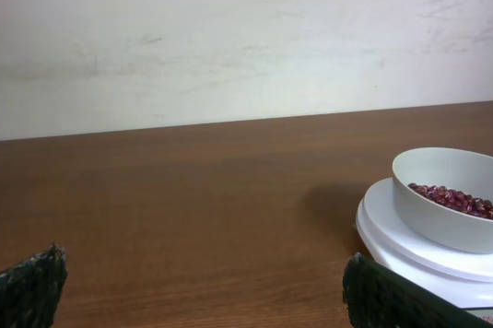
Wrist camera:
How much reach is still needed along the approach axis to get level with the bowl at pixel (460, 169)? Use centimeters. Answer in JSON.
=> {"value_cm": 21.0}
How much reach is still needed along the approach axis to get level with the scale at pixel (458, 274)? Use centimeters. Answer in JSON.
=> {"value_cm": 11.4}
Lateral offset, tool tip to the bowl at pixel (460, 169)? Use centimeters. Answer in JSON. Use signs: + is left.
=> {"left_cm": -26.8}
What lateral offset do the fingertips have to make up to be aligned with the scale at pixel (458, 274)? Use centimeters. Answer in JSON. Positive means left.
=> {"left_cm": -21.2}
